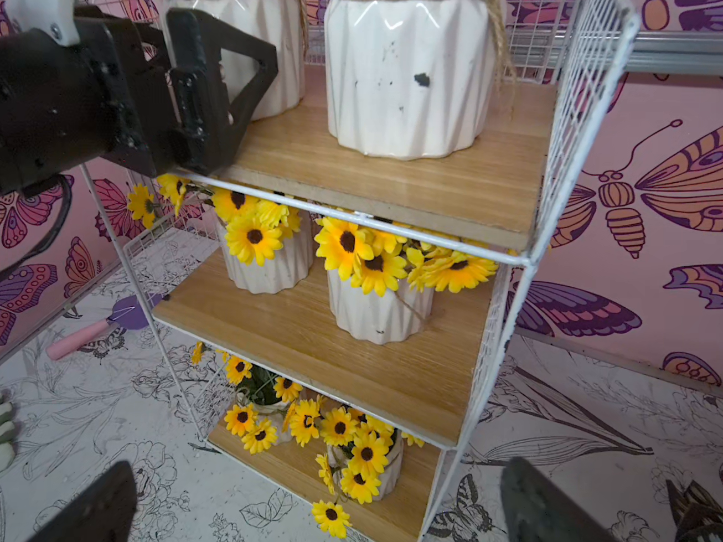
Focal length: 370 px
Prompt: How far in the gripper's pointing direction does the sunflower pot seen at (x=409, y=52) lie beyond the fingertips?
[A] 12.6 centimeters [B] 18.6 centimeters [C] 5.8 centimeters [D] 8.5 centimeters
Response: A

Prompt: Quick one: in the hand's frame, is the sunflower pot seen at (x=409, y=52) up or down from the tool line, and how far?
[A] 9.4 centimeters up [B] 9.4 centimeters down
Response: A

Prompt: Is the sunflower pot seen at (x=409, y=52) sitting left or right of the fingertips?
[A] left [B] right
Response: B

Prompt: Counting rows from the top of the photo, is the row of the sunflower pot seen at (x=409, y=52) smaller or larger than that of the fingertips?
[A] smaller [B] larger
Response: A

